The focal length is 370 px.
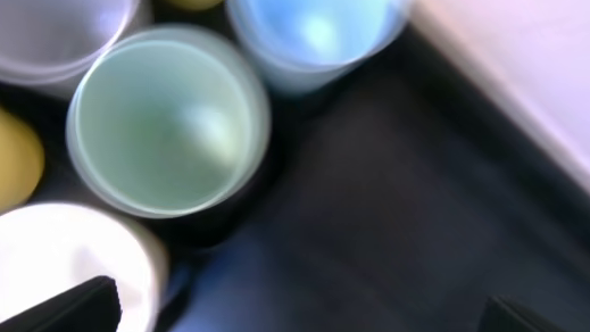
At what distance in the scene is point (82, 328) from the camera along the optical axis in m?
0.080

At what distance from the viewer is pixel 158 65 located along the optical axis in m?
0.153

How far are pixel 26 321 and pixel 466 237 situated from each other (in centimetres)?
25.1

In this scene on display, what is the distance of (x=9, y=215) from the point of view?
0.133 metres

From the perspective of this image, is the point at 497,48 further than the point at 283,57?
Yes

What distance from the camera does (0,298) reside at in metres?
0.139

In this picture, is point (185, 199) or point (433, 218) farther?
point (433, 218)

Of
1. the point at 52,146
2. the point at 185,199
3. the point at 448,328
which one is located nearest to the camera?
the point at 185,199

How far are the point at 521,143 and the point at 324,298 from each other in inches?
6.61

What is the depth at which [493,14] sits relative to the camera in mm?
228

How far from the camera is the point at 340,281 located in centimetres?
23.9

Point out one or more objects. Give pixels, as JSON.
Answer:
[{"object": "green cup", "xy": [167, 121]}]

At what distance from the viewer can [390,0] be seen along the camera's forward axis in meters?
0.167

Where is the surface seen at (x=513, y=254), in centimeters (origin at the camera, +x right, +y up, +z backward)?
(15.5, -6.3, -26.0)

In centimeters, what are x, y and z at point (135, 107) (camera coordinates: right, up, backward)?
(-7.1, 2.6, -16.7)

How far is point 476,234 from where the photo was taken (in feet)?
0.839

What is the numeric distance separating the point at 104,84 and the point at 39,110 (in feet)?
0.341

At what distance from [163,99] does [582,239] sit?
303mm
